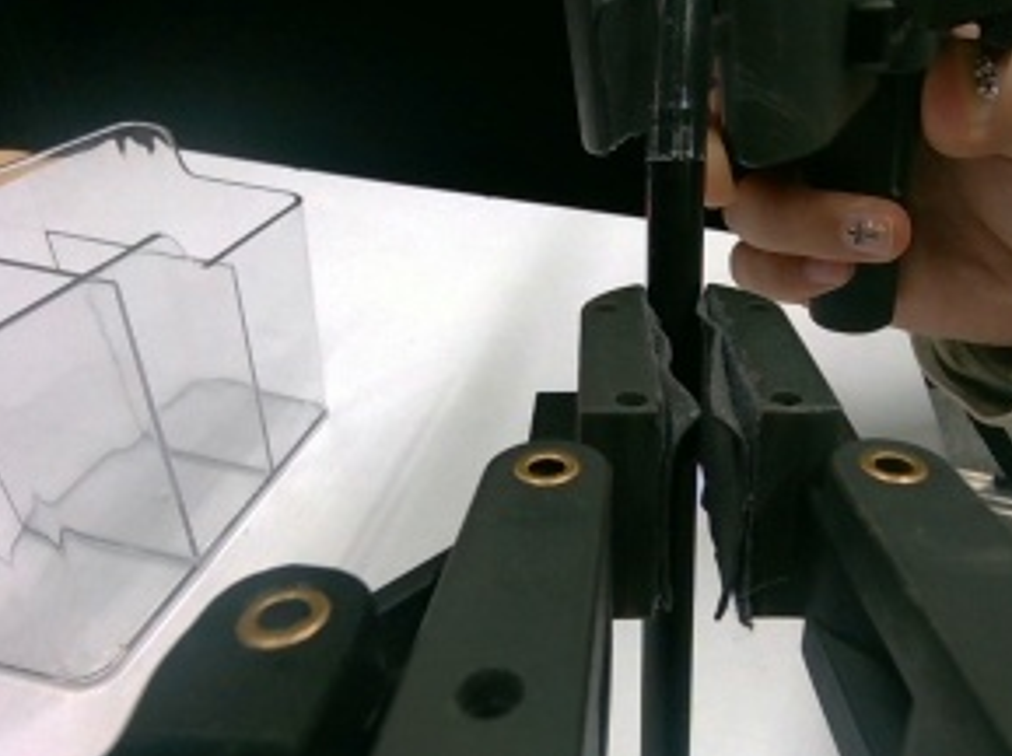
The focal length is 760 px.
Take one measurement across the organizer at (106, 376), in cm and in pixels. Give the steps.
True size ≈ 16.0 cm
Edge pixels: (103, 131), (103, 673)
Size in pixels = 673 - 131 = 542 px
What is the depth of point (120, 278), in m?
0.171
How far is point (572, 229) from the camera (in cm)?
46.3
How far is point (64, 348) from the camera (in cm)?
16.1
